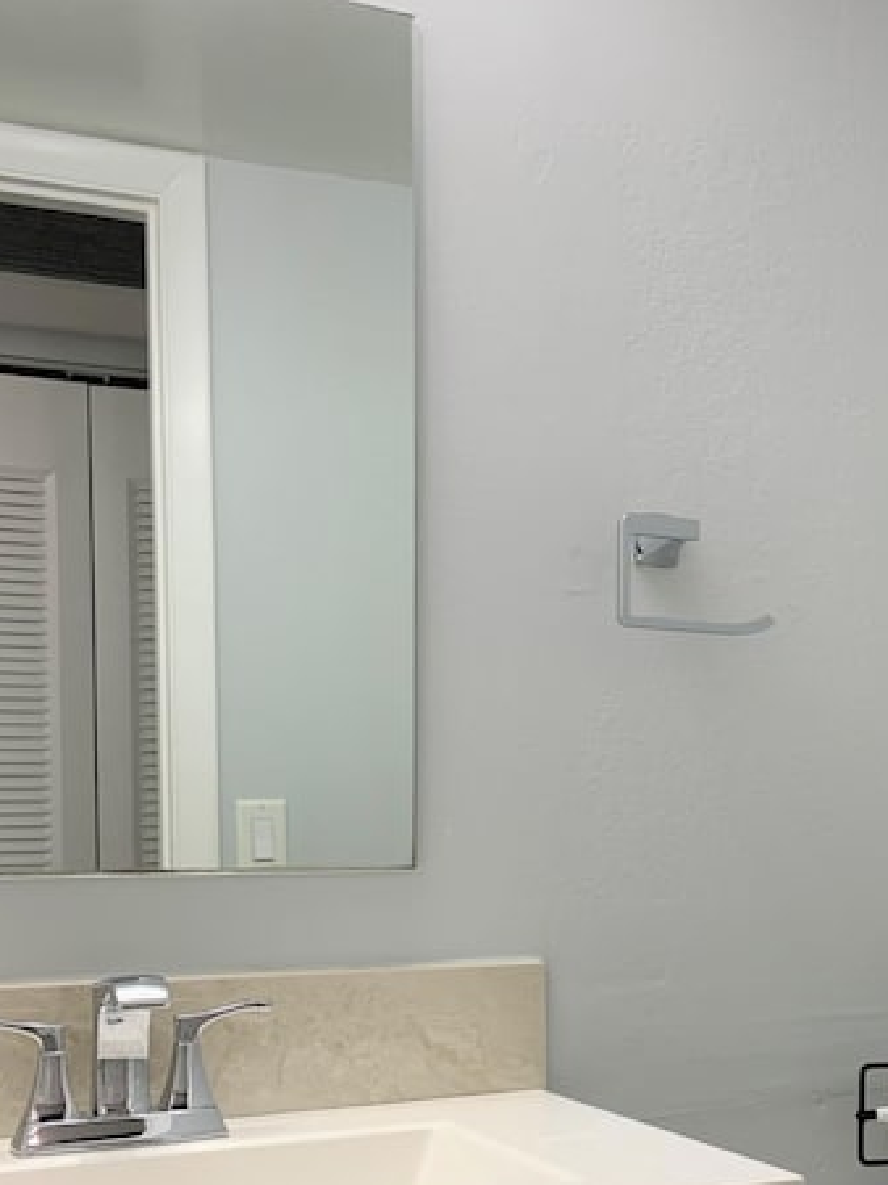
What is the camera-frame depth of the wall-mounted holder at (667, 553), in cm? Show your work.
Opposite edges: (617, 621), (773, 621)
Physical size across the line of sight ≈ 15.5 cm
Size in pixels = 773 - 617 = 156 px
Focal length ≈ 1780 px
Distance from the camera = focal length · physical size / size in pixels = 1780 · 15.5 / 156 = 176.9 cm
